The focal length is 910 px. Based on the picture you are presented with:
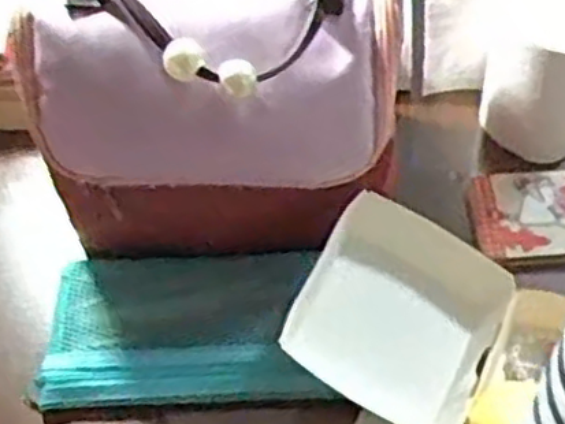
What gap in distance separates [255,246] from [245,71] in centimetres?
15.0

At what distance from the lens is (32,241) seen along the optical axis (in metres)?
0.765

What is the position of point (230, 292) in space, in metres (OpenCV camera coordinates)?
(-0.035, 0.054, 0.624)

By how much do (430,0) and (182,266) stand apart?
26.5 cm

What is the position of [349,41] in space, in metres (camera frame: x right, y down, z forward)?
(0.040, -0.103, 0.545)

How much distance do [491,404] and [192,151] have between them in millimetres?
235

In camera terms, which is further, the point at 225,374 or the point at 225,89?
the point at 225,374

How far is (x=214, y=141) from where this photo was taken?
55.0cm

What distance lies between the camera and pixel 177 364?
597 millimetres

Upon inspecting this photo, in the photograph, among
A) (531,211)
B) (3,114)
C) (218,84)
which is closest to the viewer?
(218,84)

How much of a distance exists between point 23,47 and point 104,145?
7.7 cm

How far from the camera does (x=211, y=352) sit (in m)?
0.599

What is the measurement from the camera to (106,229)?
0.643 metres

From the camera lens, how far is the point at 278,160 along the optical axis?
22.13 inches

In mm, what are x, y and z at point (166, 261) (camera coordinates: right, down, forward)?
(-82, 35, 652)

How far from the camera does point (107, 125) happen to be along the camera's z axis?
53.4 centimetres

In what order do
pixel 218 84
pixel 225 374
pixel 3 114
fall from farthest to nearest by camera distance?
pixel 3 114
pixel 225 374
pixel 218 84

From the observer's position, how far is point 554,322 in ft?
1.947

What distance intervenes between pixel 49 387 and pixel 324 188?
0.711 ft

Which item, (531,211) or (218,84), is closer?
(218,84)

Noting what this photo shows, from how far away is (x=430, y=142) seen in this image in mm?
815
